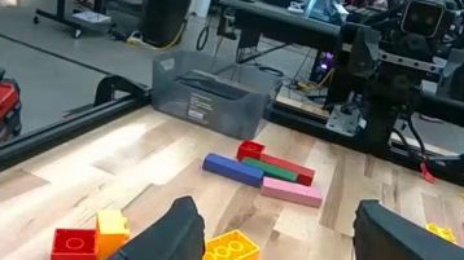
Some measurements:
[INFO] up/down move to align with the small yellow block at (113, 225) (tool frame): 12.3 cm down
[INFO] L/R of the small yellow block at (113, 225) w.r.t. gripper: left
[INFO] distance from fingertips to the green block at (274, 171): 43.4 cm
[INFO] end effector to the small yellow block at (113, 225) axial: 19.9 cm
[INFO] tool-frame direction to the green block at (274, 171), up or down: down
